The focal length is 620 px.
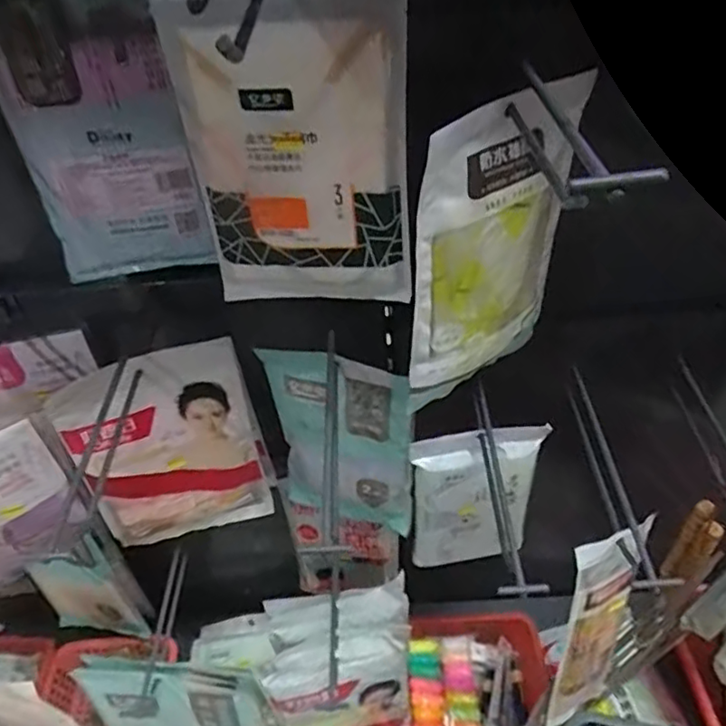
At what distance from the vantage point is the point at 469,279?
1.629 ft

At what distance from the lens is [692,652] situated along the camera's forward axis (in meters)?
1.07

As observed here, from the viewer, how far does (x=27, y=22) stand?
468 mm

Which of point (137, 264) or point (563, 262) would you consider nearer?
point (137, 264)

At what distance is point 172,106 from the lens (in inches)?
19.43

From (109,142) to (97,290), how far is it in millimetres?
186

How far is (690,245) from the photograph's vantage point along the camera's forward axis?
0.72 meters

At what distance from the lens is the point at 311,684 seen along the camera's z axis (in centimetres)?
72.5

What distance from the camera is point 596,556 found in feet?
1.79

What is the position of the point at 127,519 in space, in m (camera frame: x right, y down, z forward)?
(-0.269, 0.178, 0.701)

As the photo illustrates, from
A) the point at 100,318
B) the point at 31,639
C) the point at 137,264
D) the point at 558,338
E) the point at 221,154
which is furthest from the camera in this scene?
the point at 31,639

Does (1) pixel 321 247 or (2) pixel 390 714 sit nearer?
(1) pixel 321 247

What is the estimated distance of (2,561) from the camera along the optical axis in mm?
664

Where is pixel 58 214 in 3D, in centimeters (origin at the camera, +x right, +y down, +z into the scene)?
(-27.1, -13.3, 54.6)

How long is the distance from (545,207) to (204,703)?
658 mm

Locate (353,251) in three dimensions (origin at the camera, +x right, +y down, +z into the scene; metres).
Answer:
(-0.008, -0.093, 0.511)

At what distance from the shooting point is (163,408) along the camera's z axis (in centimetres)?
63.6

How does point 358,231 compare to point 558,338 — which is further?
point 558,338

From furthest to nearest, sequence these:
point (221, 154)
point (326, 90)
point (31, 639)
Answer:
point (31, 639) → point (221, 154) → point (326, 90)

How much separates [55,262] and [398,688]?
66.1cm

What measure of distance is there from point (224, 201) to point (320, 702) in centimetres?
59.9

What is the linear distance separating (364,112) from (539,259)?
211 millimetres

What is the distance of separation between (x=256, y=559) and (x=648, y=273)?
0.85 m
